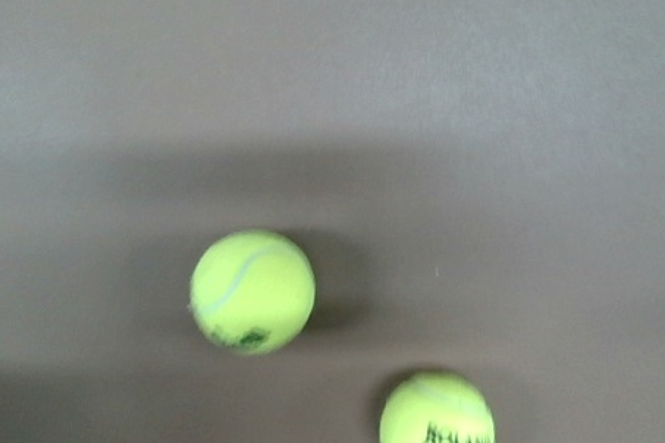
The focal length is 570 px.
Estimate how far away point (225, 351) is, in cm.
36.9
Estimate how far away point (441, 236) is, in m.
0.342
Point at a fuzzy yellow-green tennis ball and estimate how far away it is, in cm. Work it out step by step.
Location: (253, 291)
Edge pixels: (191, 292), (314, 292)
Size in pixels = 314 - 191 = 123 px
Real size ≈ 6.6 cm
Depth = focal length × real size / size in pixels = 570 × 6.6 / 123 = 30.6 cm
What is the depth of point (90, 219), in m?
0.350
